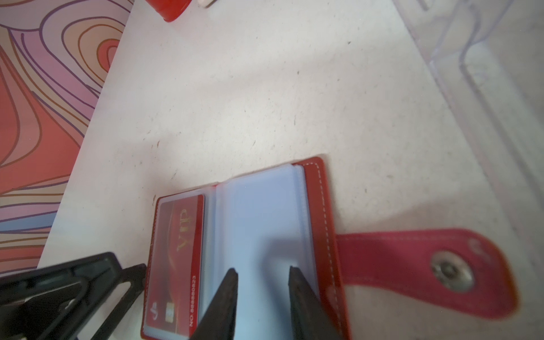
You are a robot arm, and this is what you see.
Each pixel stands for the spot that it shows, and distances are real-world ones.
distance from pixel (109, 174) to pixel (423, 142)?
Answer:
Just about 354 millimeters.
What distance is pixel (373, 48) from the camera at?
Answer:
The depth is 116 millimeters.
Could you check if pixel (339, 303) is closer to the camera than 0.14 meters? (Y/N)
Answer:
Y
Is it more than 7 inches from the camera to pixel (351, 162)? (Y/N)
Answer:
N
